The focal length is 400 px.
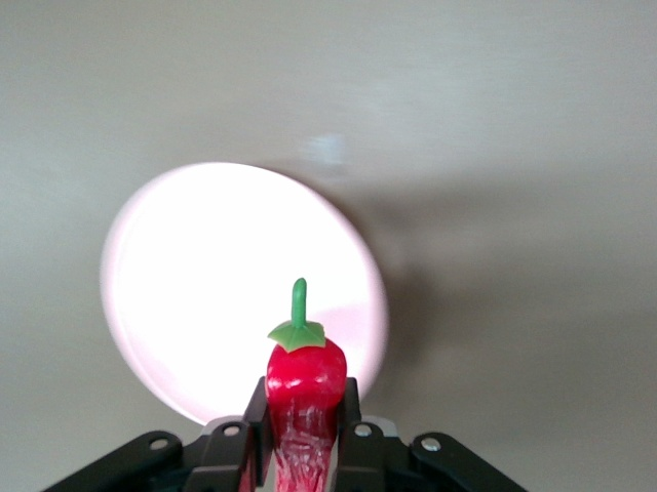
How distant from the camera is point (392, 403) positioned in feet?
0.930

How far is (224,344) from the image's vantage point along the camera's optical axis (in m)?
0.293

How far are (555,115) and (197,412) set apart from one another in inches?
12.32

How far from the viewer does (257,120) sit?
0.258 m

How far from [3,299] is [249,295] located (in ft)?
0.772

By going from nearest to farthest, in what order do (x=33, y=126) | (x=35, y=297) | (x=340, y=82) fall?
1. (x=340, y=82)
2. (x=33, y=126)
3. (x=35, y=297)

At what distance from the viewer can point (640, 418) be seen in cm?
24.9

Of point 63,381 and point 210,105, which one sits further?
point 63,381

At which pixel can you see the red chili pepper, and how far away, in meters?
[306, 385], 0.133 meters

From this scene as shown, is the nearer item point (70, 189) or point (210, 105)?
point (210, 105)

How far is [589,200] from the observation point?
0.227 m

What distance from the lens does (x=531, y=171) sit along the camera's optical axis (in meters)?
0.230

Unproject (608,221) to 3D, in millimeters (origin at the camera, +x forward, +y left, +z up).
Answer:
(228, -160, 17)

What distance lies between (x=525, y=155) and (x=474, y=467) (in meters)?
0.187

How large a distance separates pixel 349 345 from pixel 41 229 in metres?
0.262

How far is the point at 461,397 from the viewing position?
27.1 centimetres

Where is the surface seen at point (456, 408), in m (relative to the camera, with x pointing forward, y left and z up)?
(0.274, -0.086, -0.110)

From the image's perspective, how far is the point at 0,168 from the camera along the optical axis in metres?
0.310
